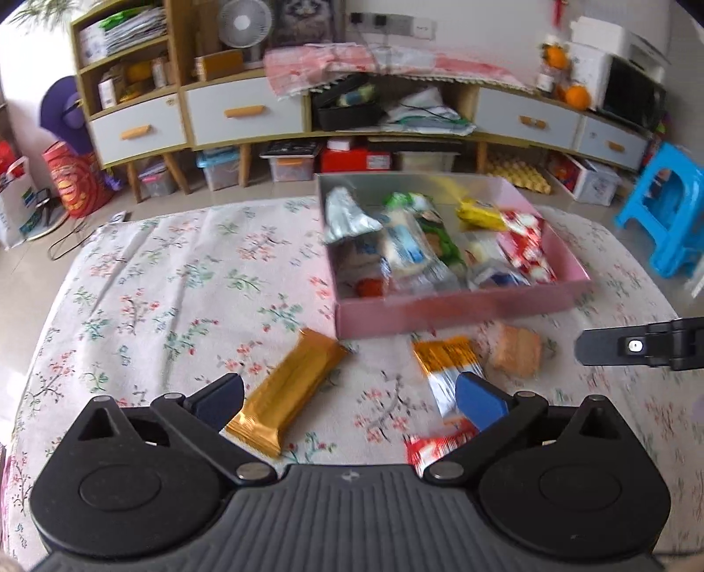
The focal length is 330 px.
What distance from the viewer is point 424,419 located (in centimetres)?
21.0

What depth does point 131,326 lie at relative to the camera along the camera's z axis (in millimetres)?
255

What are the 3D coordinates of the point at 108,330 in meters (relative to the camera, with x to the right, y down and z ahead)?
(-0.230, 0.030, 0.250)

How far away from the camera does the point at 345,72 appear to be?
777 mm

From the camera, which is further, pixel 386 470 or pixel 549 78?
pixel 549 78

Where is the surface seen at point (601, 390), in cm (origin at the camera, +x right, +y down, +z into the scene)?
(22.4, 8.2, 21.9)

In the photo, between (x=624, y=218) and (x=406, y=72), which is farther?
(x=624, y=218)

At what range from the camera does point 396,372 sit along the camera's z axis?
23.6 cm

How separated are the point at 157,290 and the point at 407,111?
0.92m

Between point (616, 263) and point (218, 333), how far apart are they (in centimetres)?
48.9

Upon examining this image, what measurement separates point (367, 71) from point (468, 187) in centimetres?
66.2

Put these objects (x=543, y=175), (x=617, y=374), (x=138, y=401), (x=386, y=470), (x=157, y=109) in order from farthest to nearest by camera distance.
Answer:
(x=543, y=175) → (x=157, y=109) → (x=617, y=374) → (x=138, y=401) → (x=386, y=470)

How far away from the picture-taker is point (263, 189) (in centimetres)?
104.1

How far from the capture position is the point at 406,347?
0.823 feet

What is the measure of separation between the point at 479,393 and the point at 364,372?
5.15 inches

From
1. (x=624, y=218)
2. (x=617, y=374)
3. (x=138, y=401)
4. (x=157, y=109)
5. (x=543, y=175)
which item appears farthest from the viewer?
(x=543, y=175)

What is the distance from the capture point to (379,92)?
0.87 meters

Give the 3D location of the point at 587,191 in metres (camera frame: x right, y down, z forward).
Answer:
(1.004, -0.453, 1.060)

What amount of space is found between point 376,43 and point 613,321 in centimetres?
101.2

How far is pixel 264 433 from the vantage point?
193mm

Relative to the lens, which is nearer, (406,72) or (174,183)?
(406,72)

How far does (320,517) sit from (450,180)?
397 mm

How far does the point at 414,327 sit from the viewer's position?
25.5cm
